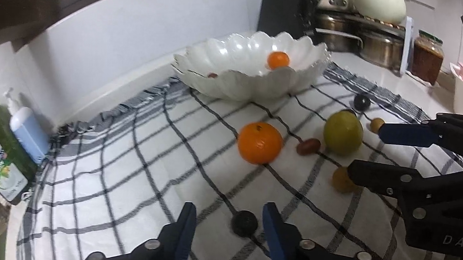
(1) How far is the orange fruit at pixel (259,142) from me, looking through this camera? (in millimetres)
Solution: around 189 millimetres
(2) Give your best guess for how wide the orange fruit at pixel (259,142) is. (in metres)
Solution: around 0.044 metres
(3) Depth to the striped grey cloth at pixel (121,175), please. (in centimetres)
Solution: around 22.6 centimetres
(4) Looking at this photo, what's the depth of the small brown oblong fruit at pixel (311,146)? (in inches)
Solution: around 7.9 inches
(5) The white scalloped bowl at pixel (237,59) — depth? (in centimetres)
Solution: around 41.2 centimetres
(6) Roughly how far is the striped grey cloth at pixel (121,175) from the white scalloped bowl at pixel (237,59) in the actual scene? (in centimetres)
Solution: around 34.6 centimetres
